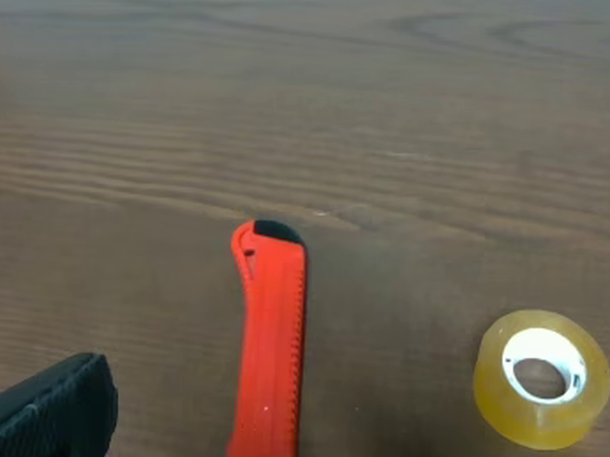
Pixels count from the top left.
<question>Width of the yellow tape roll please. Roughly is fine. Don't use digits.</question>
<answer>two inches</answer>
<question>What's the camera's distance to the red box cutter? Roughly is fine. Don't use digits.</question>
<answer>eleven inches</answer>
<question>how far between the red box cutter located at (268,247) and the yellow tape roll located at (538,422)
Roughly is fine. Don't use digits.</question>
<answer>six inches</answer>
